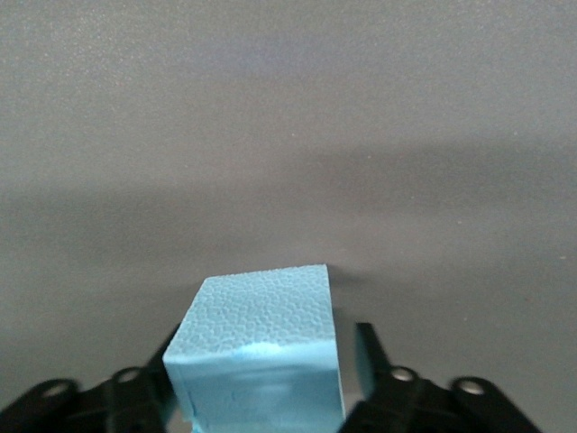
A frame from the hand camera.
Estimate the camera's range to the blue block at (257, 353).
about 4.5 inches

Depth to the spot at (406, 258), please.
about 6.6 inches

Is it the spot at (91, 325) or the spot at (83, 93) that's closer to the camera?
the spot at (83, 93)

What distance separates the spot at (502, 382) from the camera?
about 7.5 inches

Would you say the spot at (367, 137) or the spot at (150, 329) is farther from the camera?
the spot at (150, 329)

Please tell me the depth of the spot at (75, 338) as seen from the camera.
about 7.0 inches

